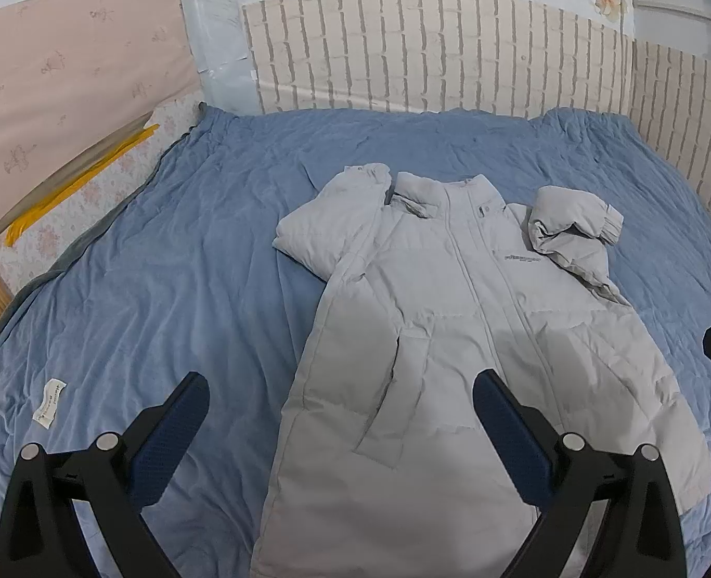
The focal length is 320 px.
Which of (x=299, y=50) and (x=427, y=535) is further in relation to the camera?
(x=299, y=50)

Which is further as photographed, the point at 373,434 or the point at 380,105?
the point at 380,105

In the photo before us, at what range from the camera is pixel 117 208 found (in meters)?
0.69

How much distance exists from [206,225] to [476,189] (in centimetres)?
56.2

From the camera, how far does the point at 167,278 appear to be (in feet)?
1.67

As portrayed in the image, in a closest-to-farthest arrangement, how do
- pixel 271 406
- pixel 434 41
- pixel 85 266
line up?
1. pixel 271 406
2. pixel 85 266
3. pixel 434 41

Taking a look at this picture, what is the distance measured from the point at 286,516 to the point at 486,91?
1469mm

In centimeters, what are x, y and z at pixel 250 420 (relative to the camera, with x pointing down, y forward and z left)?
(14.7, 32.7, 11.6)

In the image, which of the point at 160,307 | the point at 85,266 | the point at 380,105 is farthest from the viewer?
the point at 380,105

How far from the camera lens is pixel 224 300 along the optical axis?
1.516ft

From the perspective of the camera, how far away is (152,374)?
0.36 metres

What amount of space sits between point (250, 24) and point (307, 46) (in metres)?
0.27

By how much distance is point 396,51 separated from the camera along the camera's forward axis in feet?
3.36

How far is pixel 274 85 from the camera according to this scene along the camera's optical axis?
1.15m

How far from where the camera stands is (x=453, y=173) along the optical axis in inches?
29.50

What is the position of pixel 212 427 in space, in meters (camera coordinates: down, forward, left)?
(0.159, 0.318, 0.161)

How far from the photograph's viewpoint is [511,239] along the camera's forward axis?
1.661 feet

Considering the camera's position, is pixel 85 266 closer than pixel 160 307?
No

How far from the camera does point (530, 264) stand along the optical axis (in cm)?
45.9

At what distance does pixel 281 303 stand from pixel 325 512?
1.042 feet

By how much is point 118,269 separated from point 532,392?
74.3cm

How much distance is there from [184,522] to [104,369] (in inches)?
10.35

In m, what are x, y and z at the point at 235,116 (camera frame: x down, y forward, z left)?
(-0.725, 1.150, 0.494)
